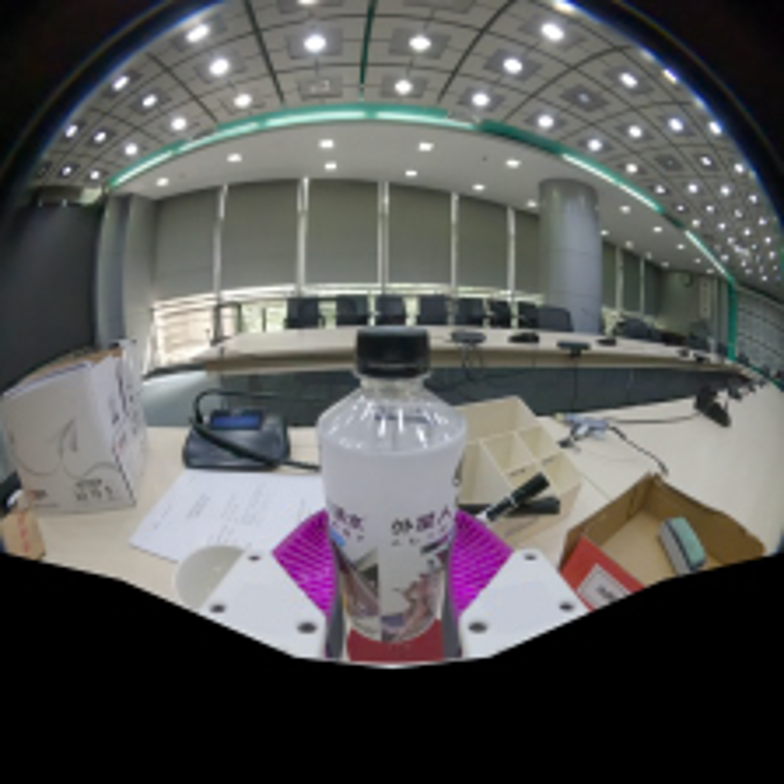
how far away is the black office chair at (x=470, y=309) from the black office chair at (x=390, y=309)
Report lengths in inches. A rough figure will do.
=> 59 in
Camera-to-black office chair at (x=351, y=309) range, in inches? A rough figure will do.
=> 177 in
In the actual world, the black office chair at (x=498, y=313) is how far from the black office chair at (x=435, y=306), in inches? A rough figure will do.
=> 56 in
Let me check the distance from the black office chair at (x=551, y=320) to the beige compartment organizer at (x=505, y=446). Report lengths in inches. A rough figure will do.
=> 129 in
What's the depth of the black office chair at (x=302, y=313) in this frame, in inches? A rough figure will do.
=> 166 in
